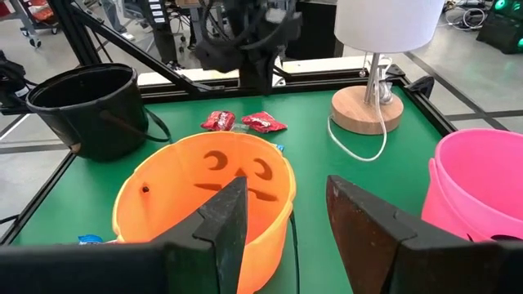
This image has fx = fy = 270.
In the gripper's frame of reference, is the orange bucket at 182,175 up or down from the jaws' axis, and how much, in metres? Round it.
0.10 down
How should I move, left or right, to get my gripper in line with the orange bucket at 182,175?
left
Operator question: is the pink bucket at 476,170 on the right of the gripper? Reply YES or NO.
YES
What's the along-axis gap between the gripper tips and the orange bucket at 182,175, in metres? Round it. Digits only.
0.21
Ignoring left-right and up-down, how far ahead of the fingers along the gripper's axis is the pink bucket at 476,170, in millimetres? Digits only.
220
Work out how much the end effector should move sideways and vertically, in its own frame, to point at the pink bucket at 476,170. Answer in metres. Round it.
0.28 right, 0.10 down
